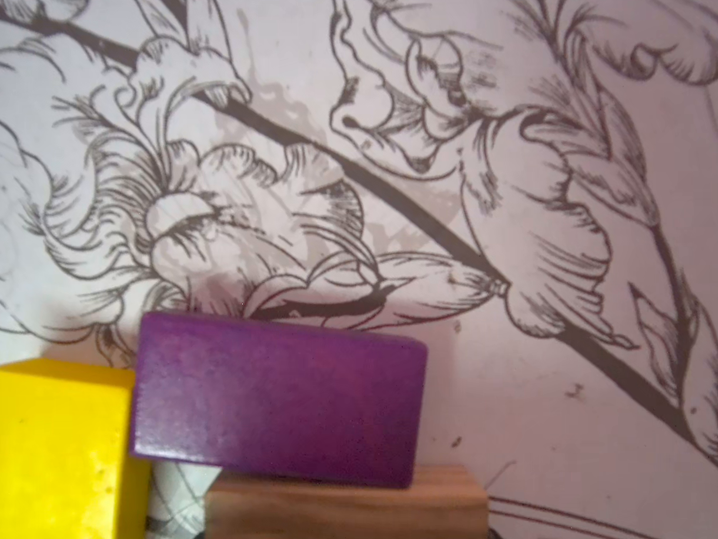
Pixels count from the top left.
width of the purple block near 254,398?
2.9 centimetres
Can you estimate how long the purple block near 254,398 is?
5.9 centimetres
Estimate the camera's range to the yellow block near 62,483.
8.3 centimetres
